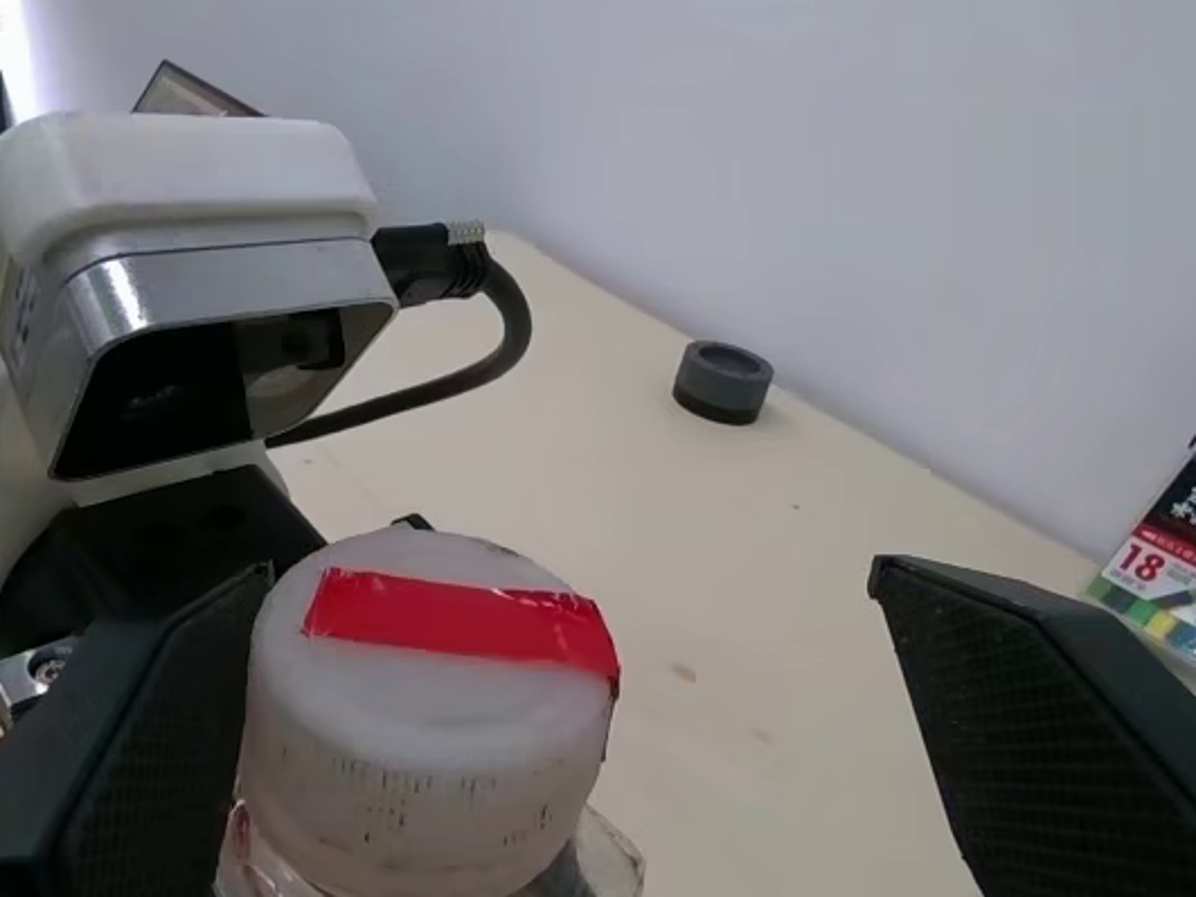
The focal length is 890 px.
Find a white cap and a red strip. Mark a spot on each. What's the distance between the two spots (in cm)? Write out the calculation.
White cap: at (420, 780), depth ~ 8.4 cm
Red strip: at (370, 607), depth ~ 9.6 cm
Offset across the image ~ 1.6 cm
Depth offset = 9.6 - 8.4 = 1.2 cm
Distance = sqrt(offset across the image**2 + depth offset**2) = sqrt(1.6**2 + 1.2**2) = 2.0 cm
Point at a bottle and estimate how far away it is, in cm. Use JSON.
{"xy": [424, 877], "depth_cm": 9.0}
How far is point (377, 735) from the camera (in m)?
0.085
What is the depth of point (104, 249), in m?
0.097
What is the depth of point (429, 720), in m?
0.086
